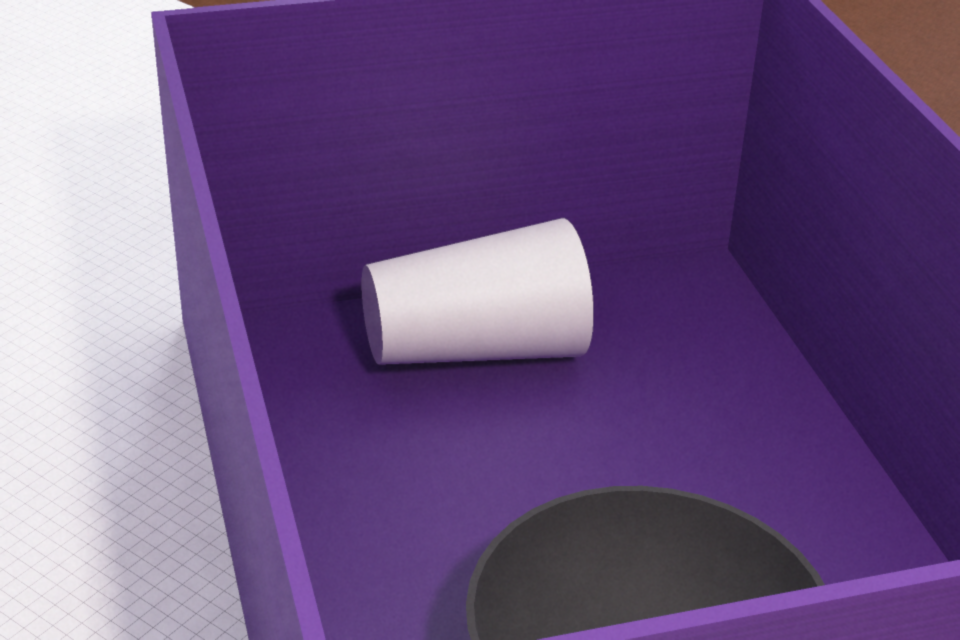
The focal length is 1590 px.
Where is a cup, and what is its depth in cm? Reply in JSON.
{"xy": [482, 299], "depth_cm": 73.6}
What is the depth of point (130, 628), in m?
0.639
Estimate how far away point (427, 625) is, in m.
0.641
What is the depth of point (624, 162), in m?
0.816
